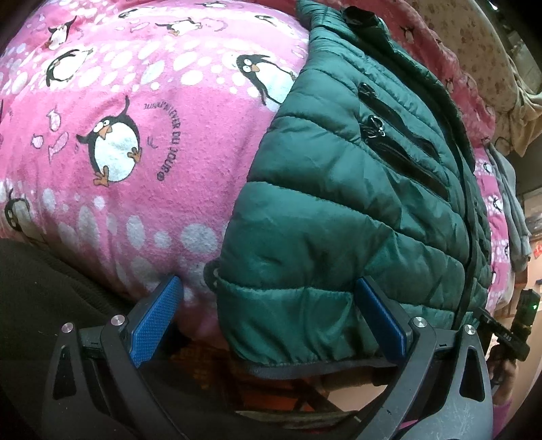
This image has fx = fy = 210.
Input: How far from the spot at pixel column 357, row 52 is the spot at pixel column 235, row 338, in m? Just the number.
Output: 0.279
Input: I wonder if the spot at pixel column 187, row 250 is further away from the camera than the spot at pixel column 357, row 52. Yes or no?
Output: no
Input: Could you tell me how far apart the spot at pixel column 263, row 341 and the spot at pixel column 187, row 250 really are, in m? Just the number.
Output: 0.057
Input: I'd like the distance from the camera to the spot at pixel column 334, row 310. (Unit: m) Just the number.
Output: 0.097
